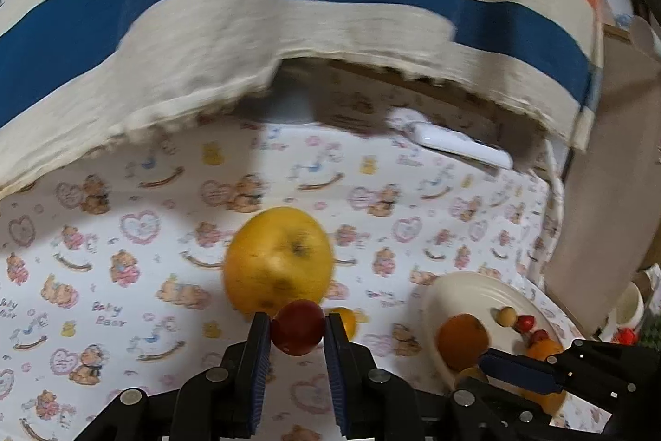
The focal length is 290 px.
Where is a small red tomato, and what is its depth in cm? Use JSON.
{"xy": [296, 330], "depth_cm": 11.6}
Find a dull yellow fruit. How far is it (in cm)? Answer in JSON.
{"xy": [278, 260], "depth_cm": 18.8}
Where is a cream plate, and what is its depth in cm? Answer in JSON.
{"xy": [476, 294], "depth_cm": 27.8}
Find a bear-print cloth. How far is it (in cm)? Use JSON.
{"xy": [82, 290], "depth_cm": 21.2}
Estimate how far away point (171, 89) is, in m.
0.083
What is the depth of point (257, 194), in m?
0.234
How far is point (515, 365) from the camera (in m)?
0.116
